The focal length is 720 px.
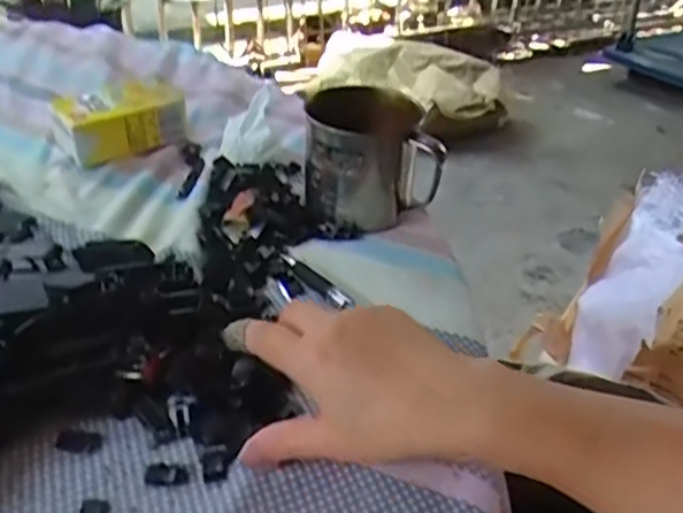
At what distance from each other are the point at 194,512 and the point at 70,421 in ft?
0.32

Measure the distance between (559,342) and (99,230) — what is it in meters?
0.88

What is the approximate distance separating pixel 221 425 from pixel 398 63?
245.0 cm

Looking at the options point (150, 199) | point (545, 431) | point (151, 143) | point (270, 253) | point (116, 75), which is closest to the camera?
point (545, 431)

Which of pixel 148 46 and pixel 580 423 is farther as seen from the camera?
pixel 148 46

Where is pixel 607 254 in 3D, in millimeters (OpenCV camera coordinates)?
(494, -3, 1329)

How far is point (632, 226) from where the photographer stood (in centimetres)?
125.7

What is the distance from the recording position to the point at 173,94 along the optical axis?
659 mm

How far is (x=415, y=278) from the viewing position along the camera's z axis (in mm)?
537

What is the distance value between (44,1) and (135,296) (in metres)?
2.48

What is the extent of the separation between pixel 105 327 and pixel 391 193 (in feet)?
0.85

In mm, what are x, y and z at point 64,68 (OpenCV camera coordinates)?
(-314, -214, 814)

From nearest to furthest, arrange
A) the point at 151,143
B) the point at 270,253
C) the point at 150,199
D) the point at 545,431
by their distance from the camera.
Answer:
the point at 545,431 → the point at 270,253 → the point at 150,199 → the point at 151,143

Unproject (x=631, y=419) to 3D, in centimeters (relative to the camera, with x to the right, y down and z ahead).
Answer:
(14.2, 8.0, 35.1)

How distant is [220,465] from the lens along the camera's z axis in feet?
1.25

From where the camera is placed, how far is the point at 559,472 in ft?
1.12

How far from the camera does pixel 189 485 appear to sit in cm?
37.5

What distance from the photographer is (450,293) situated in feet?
1.73

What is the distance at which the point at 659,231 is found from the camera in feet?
3.62

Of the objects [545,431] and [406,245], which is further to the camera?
[406,245]

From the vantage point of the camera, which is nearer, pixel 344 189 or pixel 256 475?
pixel 256 475

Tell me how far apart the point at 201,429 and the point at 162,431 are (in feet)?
0.07

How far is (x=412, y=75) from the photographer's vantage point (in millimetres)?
2684
